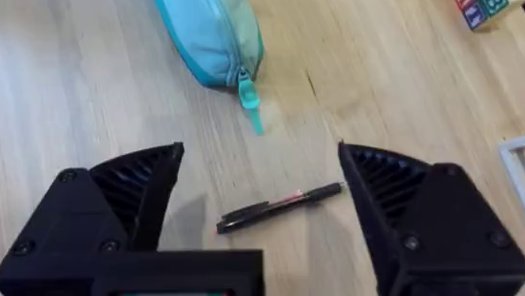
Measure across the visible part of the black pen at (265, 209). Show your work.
Actual span: about 12.8 cm
Edges: (217, 226), (342, 184)
Span in pixels = sqrt((342 - 217)^2 + (226 - 184)^2) = 132 px
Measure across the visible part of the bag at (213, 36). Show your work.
Actual span: about 8.4 cm
Edges: (180, 53), (254, 16)
Span in pixels = sqrt((254 - 180)^2 + (53 - 16)^2) = 83 px
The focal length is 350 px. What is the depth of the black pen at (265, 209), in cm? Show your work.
Depth = focal length * actual span / span in pixels = 350 * 12.8 / 132 = 33.9 cm
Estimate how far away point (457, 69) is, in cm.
41.6
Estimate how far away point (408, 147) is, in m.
0.377
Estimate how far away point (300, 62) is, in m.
0.393
